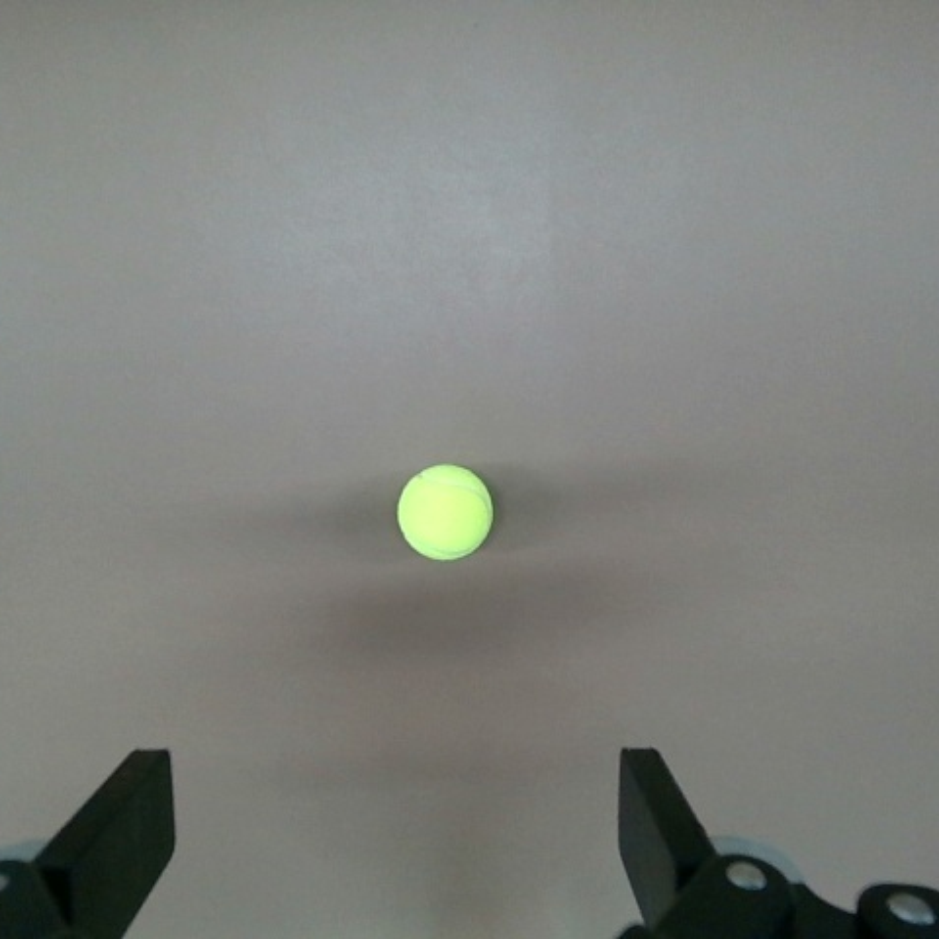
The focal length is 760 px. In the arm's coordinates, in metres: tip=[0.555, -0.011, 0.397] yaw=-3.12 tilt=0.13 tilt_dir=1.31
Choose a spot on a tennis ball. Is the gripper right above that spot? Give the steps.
Tennis ball: at (447, 503)
Going straight down, the gripper lands at: (451, 447)
Offset right in the picture ~ 0.000 m
Offset up in the picture ~ -0.022 m
Picture right, in the arm's axes = (cos(yaw), sin(yaw)) = (cos(-3.12), sin(-3.12)) = (-1.000, -0.022)
Picture up, in the arm's axes = (-sin(yaw), cos(yaw)) = (0.022, -1.000)
Move = offset right * picture right + offset up * picture up = 0.000 * (-1.000, -0.022) + (-0.022) * (0.022, -1.000) = (0.000, 0.022) m
New position = tip + move = (0.555, -0.011) + (0.000, 0.022) = (0.555, 0.011) m
Length of the move = sqrt(0.000**2 + 0.022**2) = 0.022 m
Lined up (within 0.02 m)? 0.022 >= 0.02, so no
